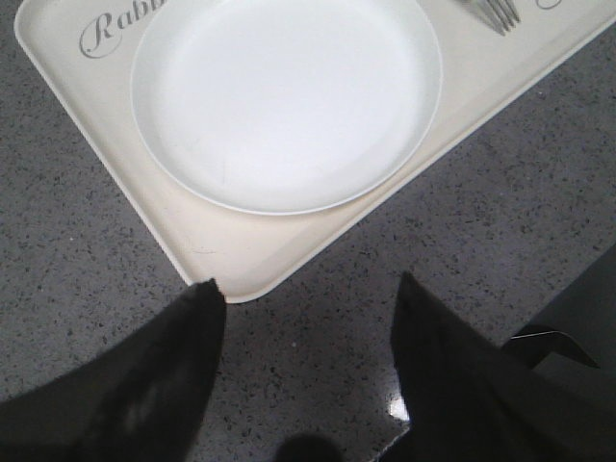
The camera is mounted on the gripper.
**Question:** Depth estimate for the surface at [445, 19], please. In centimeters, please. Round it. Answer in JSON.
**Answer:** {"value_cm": 31}

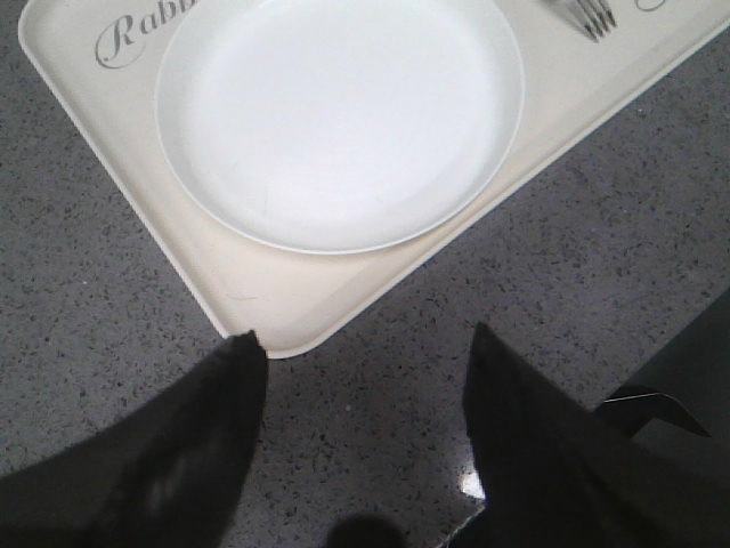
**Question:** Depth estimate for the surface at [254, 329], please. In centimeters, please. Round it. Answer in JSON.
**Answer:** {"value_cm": 26}

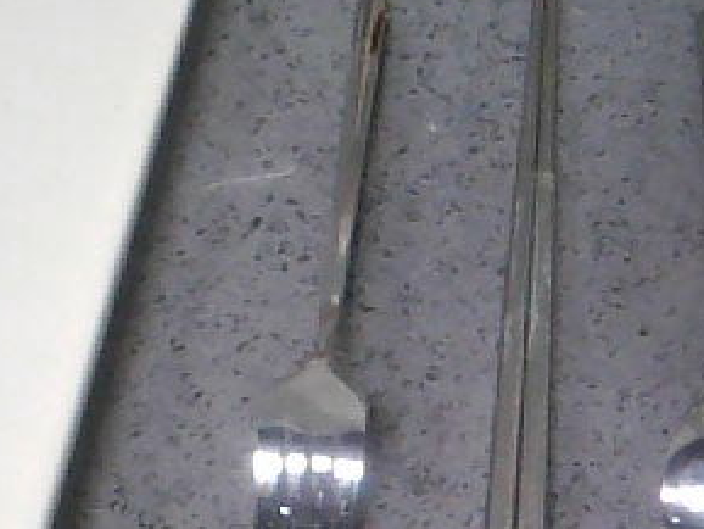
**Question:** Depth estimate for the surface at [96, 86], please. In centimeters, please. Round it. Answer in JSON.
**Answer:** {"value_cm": 34}

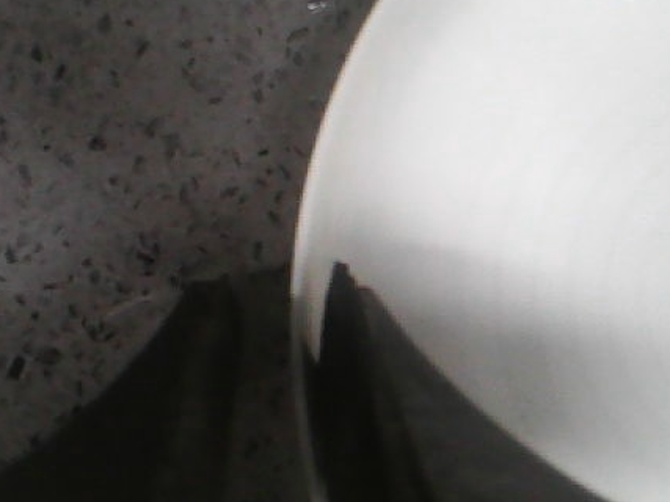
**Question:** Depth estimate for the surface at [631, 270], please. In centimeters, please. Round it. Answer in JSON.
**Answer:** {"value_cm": 15}

